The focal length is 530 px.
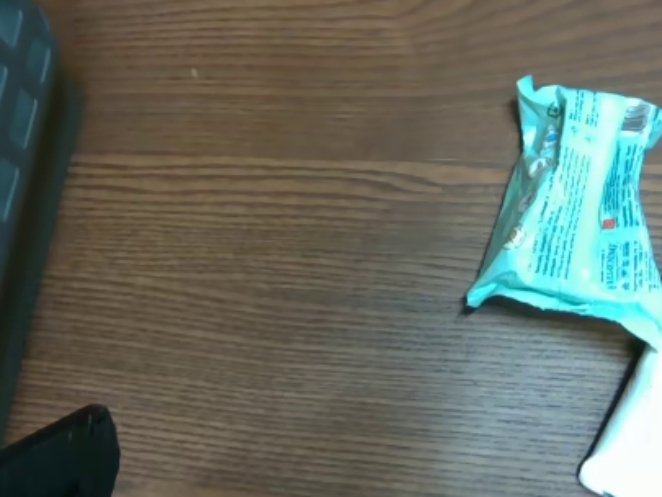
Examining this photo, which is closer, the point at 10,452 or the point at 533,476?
the point at 10,452

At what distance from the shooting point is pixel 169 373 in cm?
25.5

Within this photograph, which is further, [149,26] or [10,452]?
[149,26]

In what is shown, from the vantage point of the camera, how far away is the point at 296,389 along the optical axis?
0.242 metres

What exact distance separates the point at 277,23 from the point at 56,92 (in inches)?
4.92

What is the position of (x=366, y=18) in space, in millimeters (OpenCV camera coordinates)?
(22, -135, 311)

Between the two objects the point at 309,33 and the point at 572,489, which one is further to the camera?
the point at 309,33

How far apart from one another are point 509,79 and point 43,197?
0.250 m

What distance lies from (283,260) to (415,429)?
101mm

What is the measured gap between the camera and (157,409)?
0.250 m

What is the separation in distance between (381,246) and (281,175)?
66 mm

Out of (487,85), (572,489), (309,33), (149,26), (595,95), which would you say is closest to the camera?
(572,489)

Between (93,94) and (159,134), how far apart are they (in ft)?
0.175

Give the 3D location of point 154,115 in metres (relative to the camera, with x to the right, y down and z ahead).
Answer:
(-0.098, -0.075, 0.310)

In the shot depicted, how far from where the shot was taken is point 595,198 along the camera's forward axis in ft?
0.715

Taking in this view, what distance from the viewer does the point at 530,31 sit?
28.9 cm

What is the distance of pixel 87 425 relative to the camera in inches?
3.59

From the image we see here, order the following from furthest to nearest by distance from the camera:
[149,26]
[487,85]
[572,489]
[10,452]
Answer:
1. [149,26]
2. [487,85]
3. [572,489]
4. [10,452]

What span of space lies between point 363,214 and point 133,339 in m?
0.125

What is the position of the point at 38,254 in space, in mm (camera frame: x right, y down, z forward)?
(-145, 3, 282)

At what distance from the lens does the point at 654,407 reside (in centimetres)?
19.6

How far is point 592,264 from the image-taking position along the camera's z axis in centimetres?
20.8

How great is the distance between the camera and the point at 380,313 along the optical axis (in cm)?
24.7
